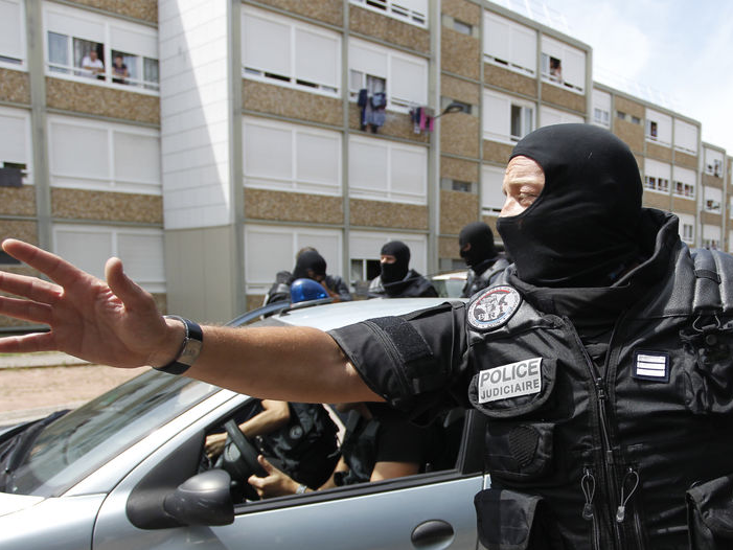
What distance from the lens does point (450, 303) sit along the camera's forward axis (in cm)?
141

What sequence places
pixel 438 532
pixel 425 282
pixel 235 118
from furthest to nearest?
pixel 235 118, pixel 425 282, pixel 438 532

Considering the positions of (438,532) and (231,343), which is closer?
(231,343)

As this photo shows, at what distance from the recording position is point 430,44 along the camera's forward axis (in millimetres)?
18833

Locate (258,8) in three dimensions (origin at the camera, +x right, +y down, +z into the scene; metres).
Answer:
(-2.85, -7.06, 14.92)

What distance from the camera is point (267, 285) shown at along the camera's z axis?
50.9ft

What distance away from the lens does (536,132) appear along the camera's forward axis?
1351 millimetres

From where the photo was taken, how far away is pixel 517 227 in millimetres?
1320

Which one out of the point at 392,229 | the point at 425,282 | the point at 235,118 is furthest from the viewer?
the point at 392,229

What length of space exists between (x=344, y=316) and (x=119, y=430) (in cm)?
93

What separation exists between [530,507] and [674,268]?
61cm

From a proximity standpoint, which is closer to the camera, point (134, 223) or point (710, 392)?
point (710, 392)

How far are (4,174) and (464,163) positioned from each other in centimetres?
1397

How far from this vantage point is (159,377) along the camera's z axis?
2.42 metres

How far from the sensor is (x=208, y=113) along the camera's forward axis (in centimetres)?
1488

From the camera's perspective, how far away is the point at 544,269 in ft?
4.27

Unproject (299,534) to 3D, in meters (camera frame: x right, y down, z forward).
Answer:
(-0.20, 0.80, 1.72)

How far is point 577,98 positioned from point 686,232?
15.5 m

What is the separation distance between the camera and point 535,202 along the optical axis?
129 centimetres

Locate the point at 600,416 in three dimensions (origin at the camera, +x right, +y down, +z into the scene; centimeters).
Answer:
(47, 29, 111)

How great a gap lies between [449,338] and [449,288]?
634 cm

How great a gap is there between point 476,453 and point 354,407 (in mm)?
530
